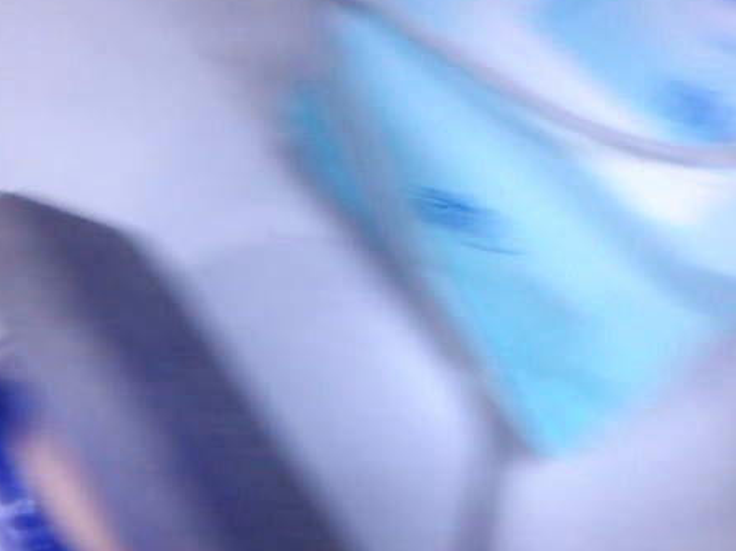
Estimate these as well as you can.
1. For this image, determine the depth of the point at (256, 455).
That's 0.184 metres.
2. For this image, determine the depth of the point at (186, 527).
That's 0.127 metres.
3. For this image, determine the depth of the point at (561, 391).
That's 0.178 metres.
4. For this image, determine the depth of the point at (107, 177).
That's 0.227 metres.
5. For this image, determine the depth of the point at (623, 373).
That's 0.169 metres.
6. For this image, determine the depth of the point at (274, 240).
That's 0.221 metres.
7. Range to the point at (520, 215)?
0.175 metres or so.
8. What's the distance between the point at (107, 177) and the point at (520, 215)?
Close to 0.126 metres.
